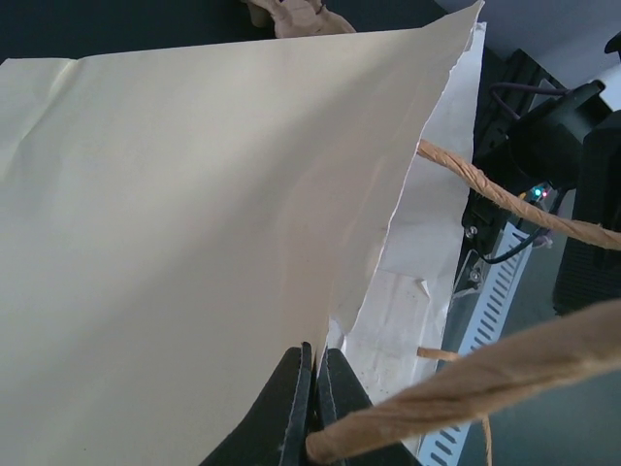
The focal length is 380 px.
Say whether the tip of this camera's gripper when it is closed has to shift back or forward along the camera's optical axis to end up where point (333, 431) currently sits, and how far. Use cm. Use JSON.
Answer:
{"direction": "back", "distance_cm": 4.0}

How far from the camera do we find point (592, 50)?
58.0cm

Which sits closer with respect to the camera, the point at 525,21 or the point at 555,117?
the point at 555,117

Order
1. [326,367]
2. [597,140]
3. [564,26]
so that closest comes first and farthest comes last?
[326,367]
[597,140]
[564,26]

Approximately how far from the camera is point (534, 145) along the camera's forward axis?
0.37m

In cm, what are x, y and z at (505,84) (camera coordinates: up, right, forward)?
(22.3, 28.7, 55.9)

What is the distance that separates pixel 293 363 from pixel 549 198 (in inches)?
21.44

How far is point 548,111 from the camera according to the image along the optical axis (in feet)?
1.14

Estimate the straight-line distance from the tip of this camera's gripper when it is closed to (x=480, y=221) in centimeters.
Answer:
40.5

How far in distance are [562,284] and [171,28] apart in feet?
1.38

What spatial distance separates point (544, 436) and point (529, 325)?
11.1cm

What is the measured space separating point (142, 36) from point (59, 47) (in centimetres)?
7.4

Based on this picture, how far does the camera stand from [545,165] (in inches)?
14.73

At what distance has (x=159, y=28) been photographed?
384 millimetres

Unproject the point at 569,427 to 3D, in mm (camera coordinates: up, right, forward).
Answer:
(-203, 272, 397)

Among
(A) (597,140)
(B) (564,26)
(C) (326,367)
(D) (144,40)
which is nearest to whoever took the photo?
(C) (326,367)

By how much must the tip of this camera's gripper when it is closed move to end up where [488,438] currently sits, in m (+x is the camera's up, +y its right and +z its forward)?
(-0.155, 0.163, 0.252)

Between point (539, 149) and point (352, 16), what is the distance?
0.30 meters

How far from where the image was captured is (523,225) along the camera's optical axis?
1.558 ft

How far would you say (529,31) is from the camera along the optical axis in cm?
60.3

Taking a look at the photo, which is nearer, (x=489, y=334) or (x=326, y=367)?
(x=326, y=367)

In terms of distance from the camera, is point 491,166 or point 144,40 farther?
point 491,166

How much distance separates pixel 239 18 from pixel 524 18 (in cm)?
45.9

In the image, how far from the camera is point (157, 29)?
0.38 meters

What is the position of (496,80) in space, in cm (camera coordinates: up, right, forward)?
(23.7, 28.2, 57.4)

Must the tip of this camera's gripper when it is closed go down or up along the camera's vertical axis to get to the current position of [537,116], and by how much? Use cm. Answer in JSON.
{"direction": "up", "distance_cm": 14.6}

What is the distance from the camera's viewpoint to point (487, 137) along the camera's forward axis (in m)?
0.51
